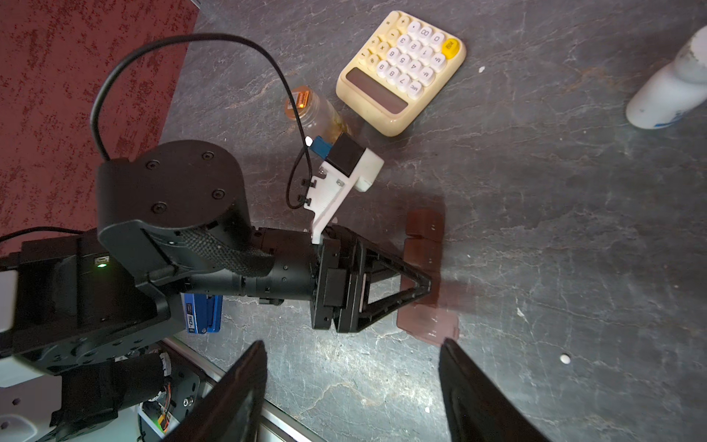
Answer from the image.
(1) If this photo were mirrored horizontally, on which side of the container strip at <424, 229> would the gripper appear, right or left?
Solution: Right.
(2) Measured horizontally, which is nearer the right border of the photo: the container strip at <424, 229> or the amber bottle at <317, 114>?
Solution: The container strip.
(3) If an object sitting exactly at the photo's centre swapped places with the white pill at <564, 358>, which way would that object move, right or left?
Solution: Right.
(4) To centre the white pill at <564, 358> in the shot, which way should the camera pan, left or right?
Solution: Right.
